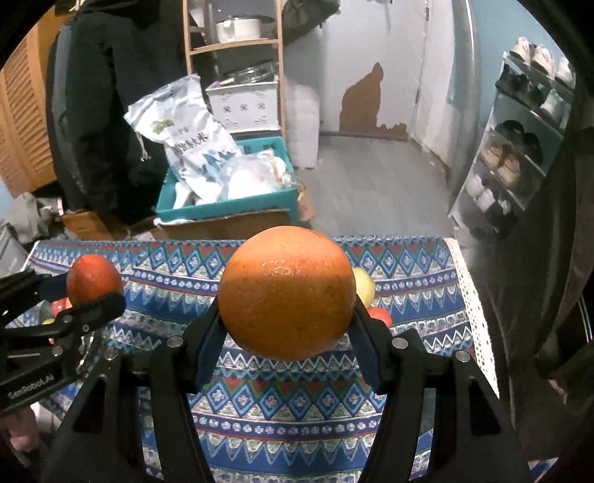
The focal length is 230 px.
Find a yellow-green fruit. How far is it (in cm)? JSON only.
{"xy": [366, 285], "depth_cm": 28.5}
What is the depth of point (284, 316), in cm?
8.1
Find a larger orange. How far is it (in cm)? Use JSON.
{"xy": [287, 294], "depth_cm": 8.1}
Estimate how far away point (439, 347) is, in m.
0.260
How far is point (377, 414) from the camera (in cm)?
21.8
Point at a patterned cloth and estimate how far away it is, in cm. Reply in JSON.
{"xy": [271, 421], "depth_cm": 22.3}
